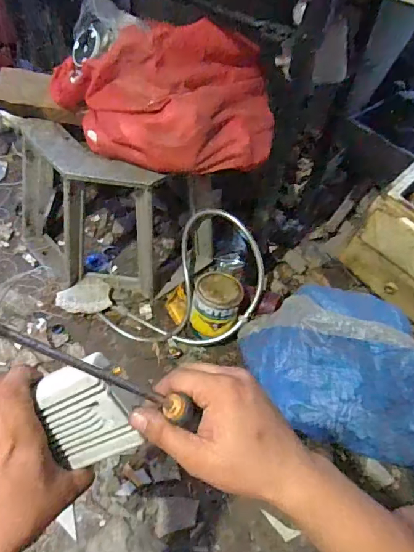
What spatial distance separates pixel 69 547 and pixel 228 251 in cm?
73.6

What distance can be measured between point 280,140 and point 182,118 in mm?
481

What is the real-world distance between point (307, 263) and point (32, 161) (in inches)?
27.94

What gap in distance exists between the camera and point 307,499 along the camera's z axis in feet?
0.98

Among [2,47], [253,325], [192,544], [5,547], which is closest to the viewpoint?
[5,547]

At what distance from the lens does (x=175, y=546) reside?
0.73m

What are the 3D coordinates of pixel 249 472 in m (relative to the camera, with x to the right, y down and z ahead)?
(0.028, 0.131, 0.296)

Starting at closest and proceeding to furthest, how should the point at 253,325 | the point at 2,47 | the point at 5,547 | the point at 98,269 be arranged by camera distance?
the point at 5,547 → the point at 253,325 → the point at 98,269 → the point at 2,47

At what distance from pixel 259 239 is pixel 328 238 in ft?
0.65

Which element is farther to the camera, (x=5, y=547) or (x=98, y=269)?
(x=98, y=269)

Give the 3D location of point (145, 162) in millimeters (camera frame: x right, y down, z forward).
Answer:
(-114, -207, 792)

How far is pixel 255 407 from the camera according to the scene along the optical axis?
12.17 inches

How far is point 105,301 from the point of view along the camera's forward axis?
3.314 ft

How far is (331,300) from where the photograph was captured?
0.87 metres

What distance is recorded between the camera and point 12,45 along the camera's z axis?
1.34 metres

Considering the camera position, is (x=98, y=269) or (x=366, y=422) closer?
(x=366, y=422)

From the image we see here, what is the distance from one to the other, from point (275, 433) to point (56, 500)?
0.575 ft

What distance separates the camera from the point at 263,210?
1180 millimetres

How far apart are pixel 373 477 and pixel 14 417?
28.49 inches

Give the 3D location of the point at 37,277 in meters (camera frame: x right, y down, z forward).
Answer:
(-0.417, 0.004, 1.045)

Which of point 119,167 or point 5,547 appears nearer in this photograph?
point 5,547

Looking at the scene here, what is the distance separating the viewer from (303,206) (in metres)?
1.21

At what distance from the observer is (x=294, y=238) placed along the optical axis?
1.19 meters
